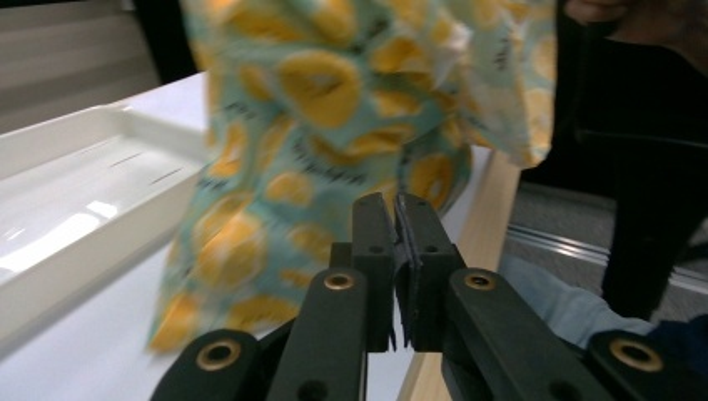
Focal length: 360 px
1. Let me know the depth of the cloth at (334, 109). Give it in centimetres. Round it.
Approx. 16 cm.
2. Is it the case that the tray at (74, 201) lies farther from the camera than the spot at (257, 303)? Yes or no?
Yes.
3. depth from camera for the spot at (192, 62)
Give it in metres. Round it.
Approx. 1.48 m.
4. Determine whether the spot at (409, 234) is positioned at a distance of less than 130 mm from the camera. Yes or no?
Yes.
